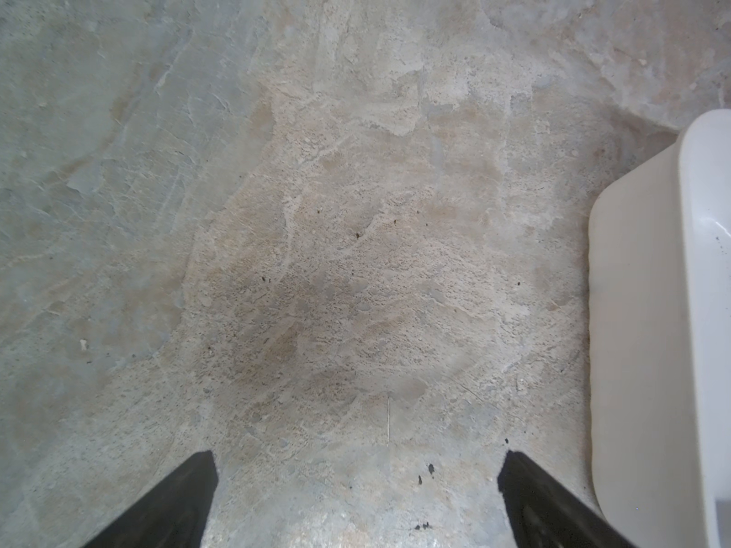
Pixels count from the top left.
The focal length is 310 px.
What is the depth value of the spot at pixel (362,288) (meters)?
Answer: I'd estimate 0.173 m.
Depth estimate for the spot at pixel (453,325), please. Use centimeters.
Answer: About 18.0 cm.
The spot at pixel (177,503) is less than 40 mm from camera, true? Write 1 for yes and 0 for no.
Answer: 0
